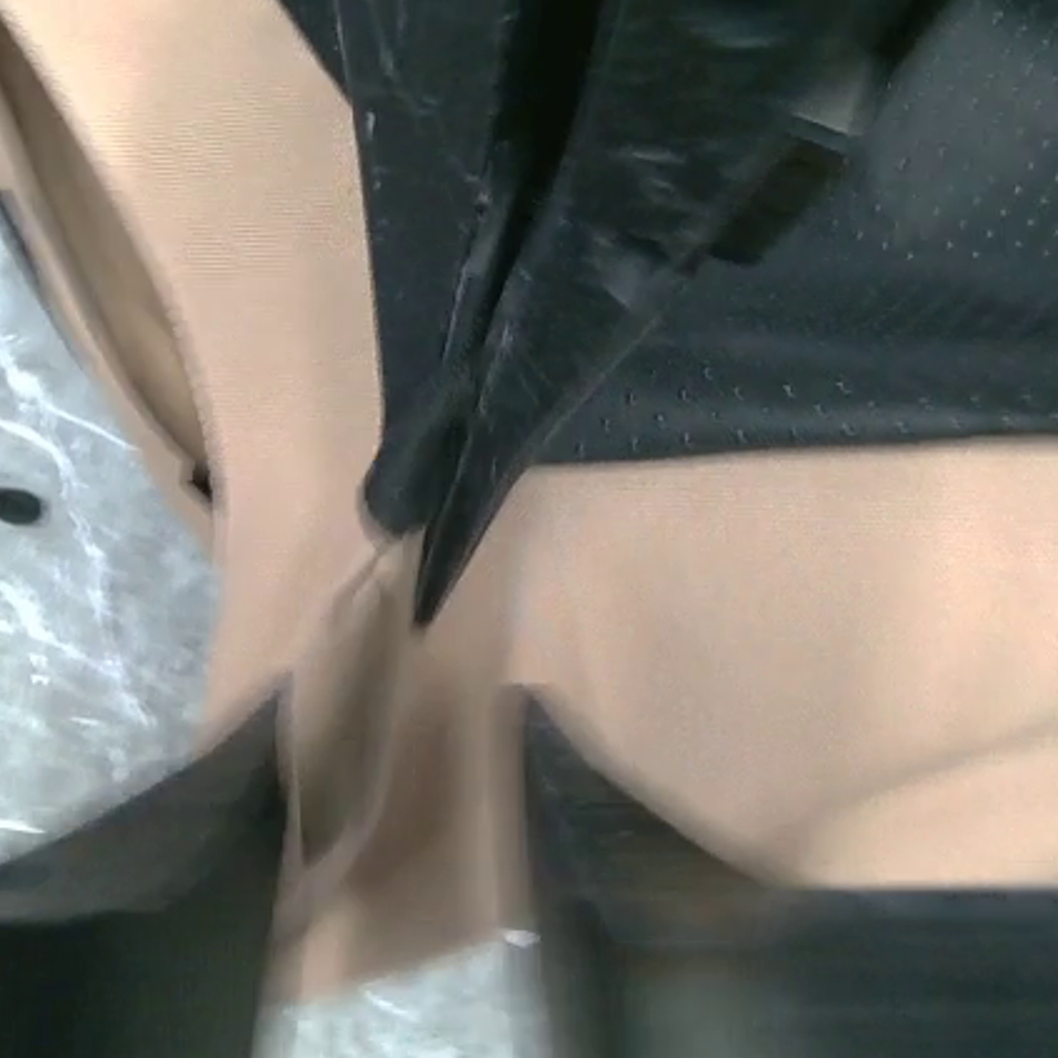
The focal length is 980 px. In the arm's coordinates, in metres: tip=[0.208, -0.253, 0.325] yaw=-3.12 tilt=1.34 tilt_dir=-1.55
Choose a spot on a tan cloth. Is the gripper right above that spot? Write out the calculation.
Tan cloth: pixel (994, 741)
Where the gripper would land: (441, 938)
Offset right in the picture ≈ 0.111 m
Offset up in the picture ≈ 0.008 m
Picture right, in the arm's axes = (cos(yaw), sin(yaw)) = (cos(-3.12), sin(-3.12)) = (-1.000, -0.022)
Picture up, in the arm's axes = (-sin(yaw), cos(yaw)) = (0.022, -1.000)
Move = offset right × picture right + offset up × picture up = 0.111 × (-1.000, -0.022) + 0.008 × (0.022, -1.000) = (-0.111, -0.010) m
Target = tip + move = (0.208, -0.253) + (-0.111, -0.010) = (0.097, -0.263) m
Distance to move = √((-0.111)² + (-0.010)²) = 0.111 m
Lined up (within 0.02 m)? 0.111 ≥ 0.02, so no
